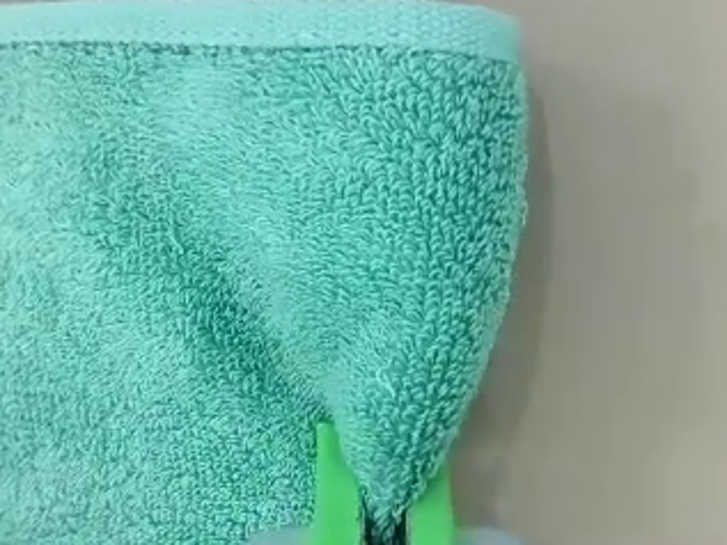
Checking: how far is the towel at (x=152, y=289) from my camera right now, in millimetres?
144
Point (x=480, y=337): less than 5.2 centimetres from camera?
no
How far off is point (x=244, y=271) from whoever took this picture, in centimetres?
13.8
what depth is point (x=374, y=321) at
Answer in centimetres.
13.0
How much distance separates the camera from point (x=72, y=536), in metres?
0.156
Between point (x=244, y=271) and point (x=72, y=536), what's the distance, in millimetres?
69
